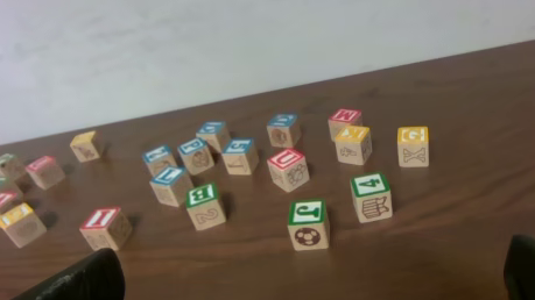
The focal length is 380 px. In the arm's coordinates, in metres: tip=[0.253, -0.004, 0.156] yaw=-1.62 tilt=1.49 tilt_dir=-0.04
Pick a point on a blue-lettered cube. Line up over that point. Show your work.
Blue-lettered cube: pixel (171, 183)
Where the gripper would land: below the picture
Offset right in the picture: about -0.165 m
Offset up in the picture: about 0.254 m
Picture right, in the arm's axes = (cos(yaw), sin(yaw)) = (cos(-1.62), sin(-1.62)) = (-0.049, -0.999)
Picture up, in the arm's axes = (-sin(yaw), cos(yaw)) = (0.999, -0.049)
Move = offset right * picture right + offset up * picture up = -0.165 * (-0.049, -0.999) + 0.254 * (0.999, -0.049) = (0.262, 0.152) m
New position = tip + move = (0.253, -0.004) + (0.262, 0.152) = (0.515, 0.148) m
Length of the move = sqrt(0.262^2 + 0.152^2) = 0.303 m
Lined up to begin with (within 0.02 m)? 0.303 >= 0.02, so no
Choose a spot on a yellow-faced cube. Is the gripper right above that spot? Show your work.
Yellow-faced cube: pixel (352, 137)
Where the gripper would land: below the picture
Offset right in the picture: about 0.027 m
Offset up in the picture: about 0.285 m
Picture right, in the arm's axes = (cos(yaw), sin(yaw)) = (cos(-1.62), sin(-1.62)) = (-0.049, -0.999)
Picture up, in the arm's axes = (-sin(yaw), cos(yaw)) = (0.999, -0.049)
Move = offset right * picture right + offset up * picture up = 0.027 * (-0.049, -0.999) + 0.285 * (0.999, -0.049) = (0.283, -0.041) m
New position = tip + move = (0.253, -0.004) + (0.283, -0.041) = (0.536, -0.045) m
Length of the move = sqrt(0.283^2 + (-0.041)^2) = 0.286 m
Lined up (within 0.02 m)? 0.286 >= 0.02, so no
